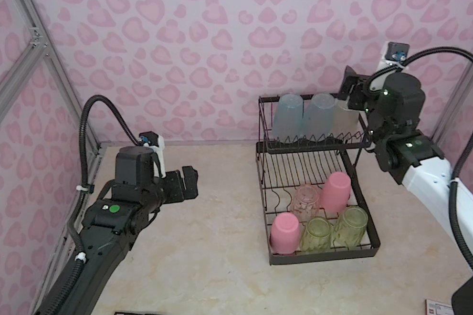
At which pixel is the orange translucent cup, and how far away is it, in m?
(306, 197), 1.017 m
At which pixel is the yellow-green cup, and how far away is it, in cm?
(348, 120), 95.0 cm
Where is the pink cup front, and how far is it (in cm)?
(286, 227), 87.6 cm
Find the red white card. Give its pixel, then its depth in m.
(444, 311), 0.858 m
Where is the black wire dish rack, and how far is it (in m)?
(315, 196), 1.039 m
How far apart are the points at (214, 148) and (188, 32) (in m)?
0.395
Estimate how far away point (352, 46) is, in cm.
101.0
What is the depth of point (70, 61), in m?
1.015
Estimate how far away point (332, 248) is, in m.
0.942
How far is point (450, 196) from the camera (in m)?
0.511
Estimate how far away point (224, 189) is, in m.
1.103
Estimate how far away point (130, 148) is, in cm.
62.1
